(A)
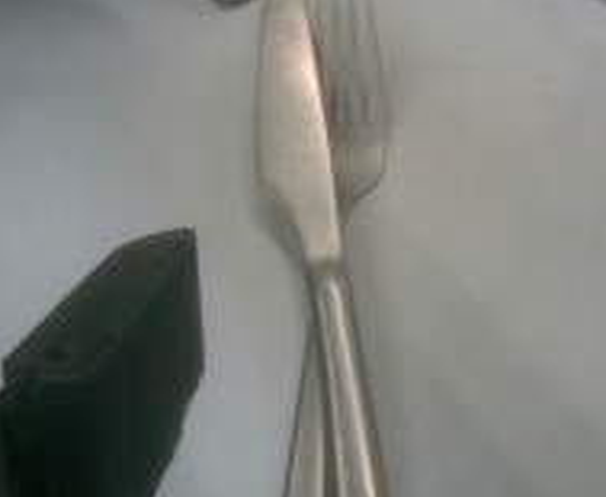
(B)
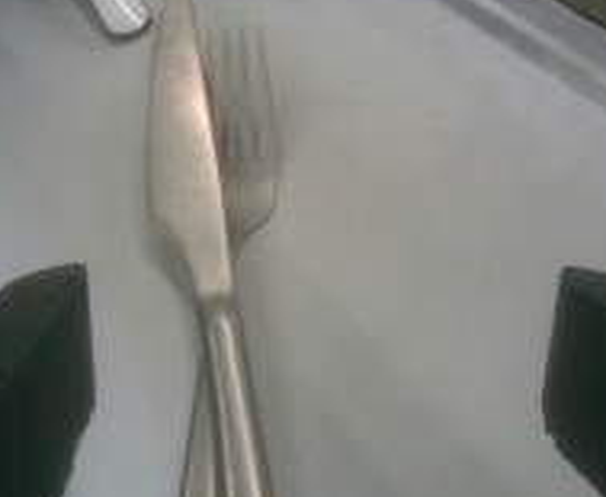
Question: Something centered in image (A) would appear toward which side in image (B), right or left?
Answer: Left.

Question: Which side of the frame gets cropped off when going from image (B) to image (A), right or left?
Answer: Right.

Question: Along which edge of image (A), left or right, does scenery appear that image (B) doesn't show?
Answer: Left.

